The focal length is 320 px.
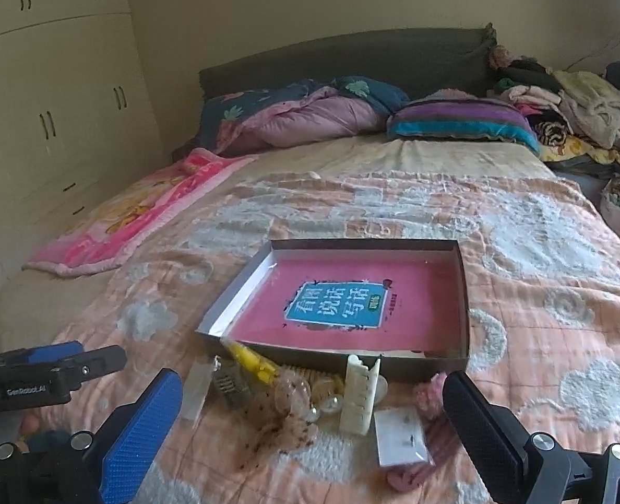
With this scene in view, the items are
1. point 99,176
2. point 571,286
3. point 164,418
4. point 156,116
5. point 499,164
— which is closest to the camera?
point 164,418

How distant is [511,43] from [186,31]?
2513mm

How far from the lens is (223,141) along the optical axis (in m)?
1.44

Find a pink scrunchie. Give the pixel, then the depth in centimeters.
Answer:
(428, 395), 23.8 centimeters

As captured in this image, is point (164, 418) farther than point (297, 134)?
No

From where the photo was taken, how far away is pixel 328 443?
25.2 cm

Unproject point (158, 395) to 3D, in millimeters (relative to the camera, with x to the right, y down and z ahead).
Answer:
(-53, 48, 94)

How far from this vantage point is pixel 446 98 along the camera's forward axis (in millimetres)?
1151

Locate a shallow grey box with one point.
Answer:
[462, 318]

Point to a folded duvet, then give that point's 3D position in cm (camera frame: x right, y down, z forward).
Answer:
[316,114], at (2.8, -63.2, 137.3)

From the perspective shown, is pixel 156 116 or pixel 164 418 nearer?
pixel 164 418

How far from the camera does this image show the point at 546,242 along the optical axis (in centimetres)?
44.3

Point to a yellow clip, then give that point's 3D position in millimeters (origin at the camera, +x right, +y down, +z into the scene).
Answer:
(249, 358), at (-59, 102, 294)

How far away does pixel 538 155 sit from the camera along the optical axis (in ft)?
3.32

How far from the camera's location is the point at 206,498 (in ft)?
0.72

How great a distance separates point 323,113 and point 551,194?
1044 millimetres

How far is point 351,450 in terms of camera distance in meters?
0.24

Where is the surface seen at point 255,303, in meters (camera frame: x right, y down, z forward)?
(-0.078, 0.073, 0.446)

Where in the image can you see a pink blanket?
(133, 213)

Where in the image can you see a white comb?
(359,395)

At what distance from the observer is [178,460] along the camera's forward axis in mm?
253

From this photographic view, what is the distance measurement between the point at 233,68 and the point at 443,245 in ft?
7.70

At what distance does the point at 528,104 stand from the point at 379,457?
66.92 inches
